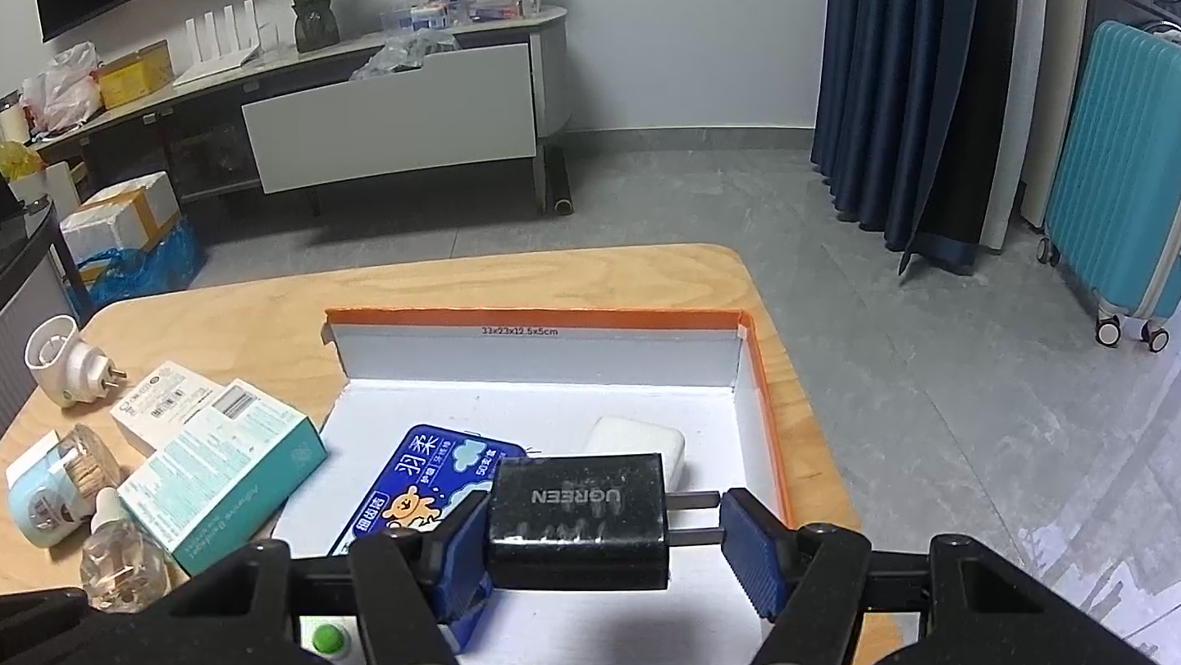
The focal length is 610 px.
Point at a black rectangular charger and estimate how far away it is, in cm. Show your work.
Location: (577, 520)
Edges: (488, 525), (668, 521)
Size in the image = √((668 - 488)² + (525 - 521)²) = 180 px
Physical size ≈ 3.7 cm
Depth = focal length × physical size / size in the image = 610 × 3.7 / 180 = 12.5 cm
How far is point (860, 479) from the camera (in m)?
0.70
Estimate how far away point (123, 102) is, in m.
1.06
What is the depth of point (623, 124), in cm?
149.6
